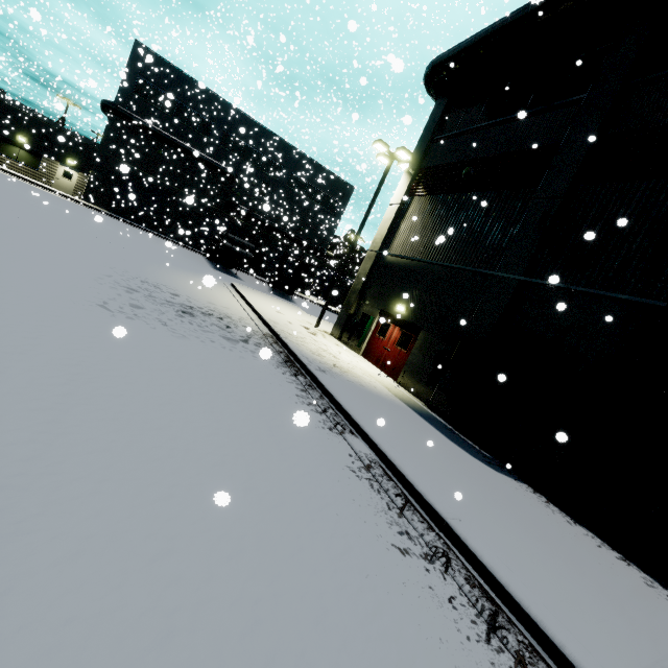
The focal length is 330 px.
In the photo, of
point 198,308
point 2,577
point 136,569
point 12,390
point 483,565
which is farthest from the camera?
point 198,308

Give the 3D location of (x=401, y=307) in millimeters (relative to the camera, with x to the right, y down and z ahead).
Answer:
(2814, -1113, 13961)

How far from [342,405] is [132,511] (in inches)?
196

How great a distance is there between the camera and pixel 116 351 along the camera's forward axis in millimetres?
5855

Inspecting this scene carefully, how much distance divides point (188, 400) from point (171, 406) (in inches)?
16.5

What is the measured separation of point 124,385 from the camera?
16.2ft

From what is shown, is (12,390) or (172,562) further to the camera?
(12,390)

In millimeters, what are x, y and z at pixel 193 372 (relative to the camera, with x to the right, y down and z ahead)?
(-2702, 733, 6430)

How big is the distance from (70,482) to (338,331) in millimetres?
14723

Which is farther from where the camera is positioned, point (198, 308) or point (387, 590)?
point (198, 308)

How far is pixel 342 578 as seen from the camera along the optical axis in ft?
10.9

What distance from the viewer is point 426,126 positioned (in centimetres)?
1658

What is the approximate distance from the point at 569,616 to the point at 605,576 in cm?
213

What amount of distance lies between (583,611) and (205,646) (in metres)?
4.55

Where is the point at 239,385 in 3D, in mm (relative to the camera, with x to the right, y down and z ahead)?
(-1919, 1050, 6785)

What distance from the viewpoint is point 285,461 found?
4.87 m

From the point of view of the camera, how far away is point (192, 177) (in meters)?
34.7

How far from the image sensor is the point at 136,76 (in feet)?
99.3

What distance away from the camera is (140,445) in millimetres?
3857

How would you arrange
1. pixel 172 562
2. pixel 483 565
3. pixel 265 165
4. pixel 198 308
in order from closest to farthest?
pixel 172 562
pixel 483 565
pixel 198 308
pixel 265 165

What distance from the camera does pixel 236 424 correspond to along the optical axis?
5.27m

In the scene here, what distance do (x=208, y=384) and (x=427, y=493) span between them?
13.8ft

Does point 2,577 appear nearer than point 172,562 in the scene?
Yes
